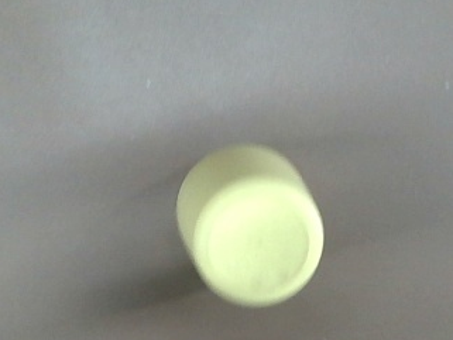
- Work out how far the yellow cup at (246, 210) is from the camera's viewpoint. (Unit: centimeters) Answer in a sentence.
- The z-distance from the camera to the yellow cup at (246, 210) is 22.5 centimeters.
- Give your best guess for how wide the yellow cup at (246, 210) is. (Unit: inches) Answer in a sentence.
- The physical width of the yellow cup at (246, 210) comes out to 2.2 inches.
